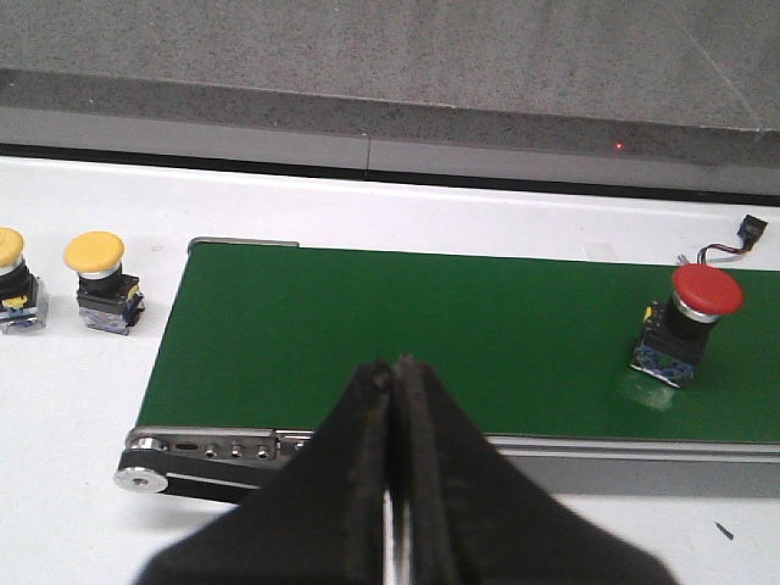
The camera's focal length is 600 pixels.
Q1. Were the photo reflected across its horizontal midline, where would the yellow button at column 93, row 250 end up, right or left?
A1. left

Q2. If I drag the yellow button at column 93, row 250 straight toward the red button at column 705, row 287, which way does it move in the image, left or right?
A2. right

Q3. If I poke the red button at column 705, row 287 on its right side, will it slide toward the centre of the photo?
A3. yes

